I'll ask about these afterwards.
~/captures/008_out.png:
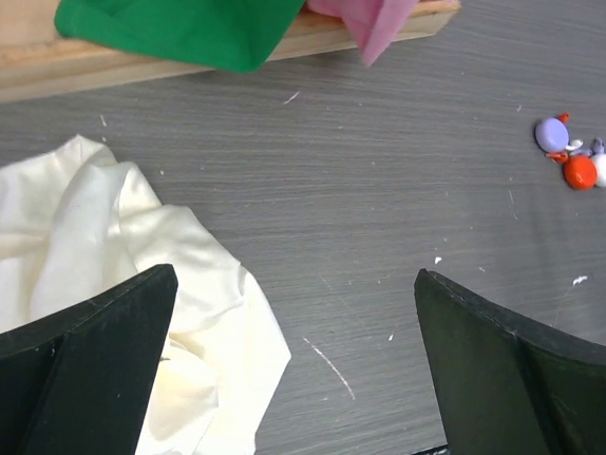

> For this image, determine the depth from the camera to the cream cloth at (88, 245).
25.4cm
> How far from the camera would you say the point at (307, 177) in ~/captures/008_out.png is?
42.6cm
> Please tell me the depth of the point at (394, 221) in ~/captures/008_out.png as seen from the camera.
45.6cm
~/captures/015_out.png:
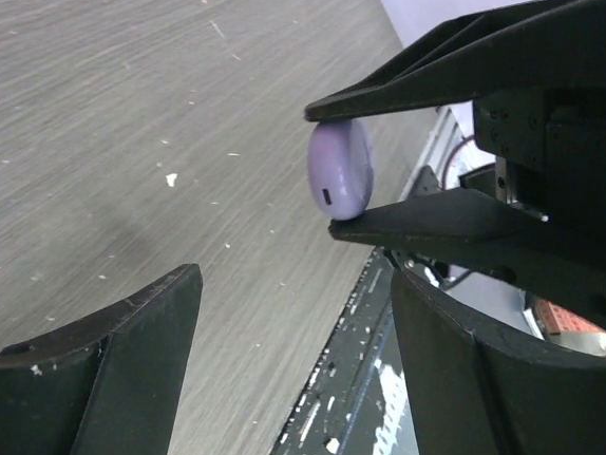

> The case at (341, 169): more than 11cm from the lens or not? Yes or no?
yes
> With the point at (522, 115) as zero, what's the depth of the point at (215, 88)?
17.5cm
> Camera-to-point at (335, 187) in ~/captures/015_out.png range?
17.1cm
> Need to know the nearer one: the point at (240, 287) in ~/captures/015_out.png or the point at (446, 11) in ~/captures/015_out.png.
the point at (240, 287) in ~/captures/015_out.png
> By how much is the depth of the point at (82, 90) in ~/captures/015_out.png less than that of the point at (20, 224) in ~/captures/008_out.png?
5.4cm
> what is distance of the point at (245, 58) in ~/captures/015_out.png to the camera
37.0cm
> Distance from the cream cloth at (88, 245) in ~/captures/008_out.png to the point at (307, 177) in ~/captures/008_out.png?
22.9cm
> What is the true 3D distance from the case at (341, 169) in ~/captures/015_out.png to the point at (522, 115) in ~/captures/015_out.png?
7.3cm
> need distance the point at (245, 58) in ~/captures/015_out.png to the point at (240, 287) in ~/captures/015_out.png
20.6cm
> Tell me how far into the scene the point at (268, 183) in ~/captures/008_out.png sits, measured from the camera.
40.9cm
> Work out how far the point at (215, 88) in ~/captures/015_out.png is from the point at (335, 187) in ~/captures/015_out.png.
20.9cm
